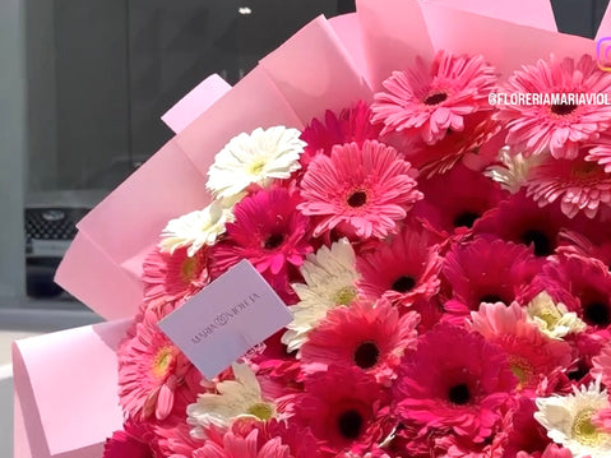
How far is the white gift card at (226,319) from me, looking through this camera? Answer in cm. In camera coordinates, the white gift card at (226,319) has a depth of 109.4 cm.
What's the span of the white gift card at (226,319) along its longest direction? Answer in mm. The actual length of the white gift card at (226,319) is close to 87 mm.
